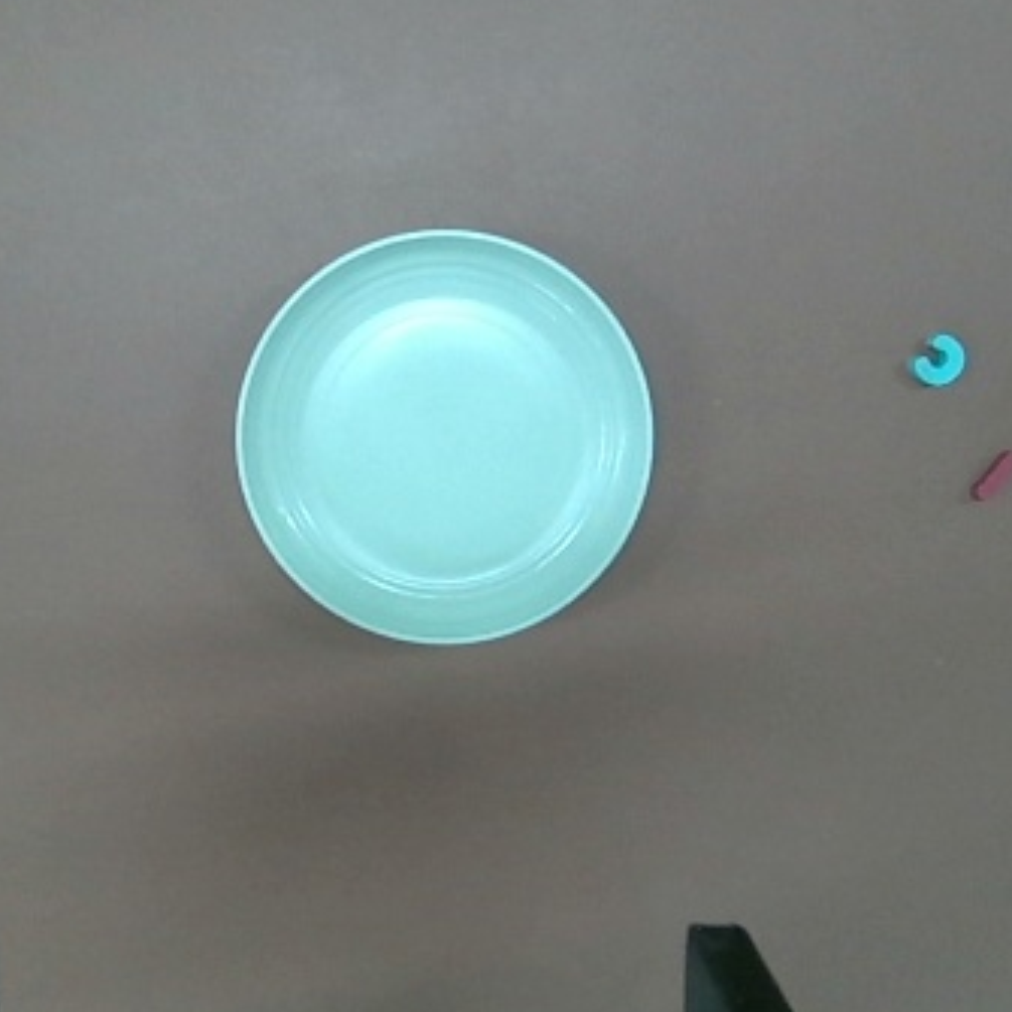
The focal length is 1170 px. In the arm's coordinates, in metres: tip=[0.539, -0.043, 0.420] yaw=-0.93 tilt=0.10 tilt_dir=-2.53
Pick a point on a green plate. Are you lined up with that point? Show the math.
Green plate: at (445, 397)
Spot straight below the gripper: (398, 475)
Gap right in the image ≈ 0.024 m
Gap up in the image ≈ 0.038 m
Image right, in the arm's axes = (cos(yaw), sin(yaw)) = (cos(-0.93), sin(-0.93)) = (0.598, -0.802)
Image up, in the arm's axes = (-sin(yaw), cos(yaw)) = (0.802, 0.598)
Move = gap right × image right + gap up × image up = 0.024 × (0.598, -0.802) + 0.038 × (0.802, 0.598) = (0.045, 0.003) m
New position = tip + move = (0.539, -0.043) + (0.045, 0.003) = (0.584, -0.040) m
Length of the move = √(0.045² + 0.003²) = 0.045 m
Lined up (within 0.02 m)? 0.045 ≥ 0.02, so no
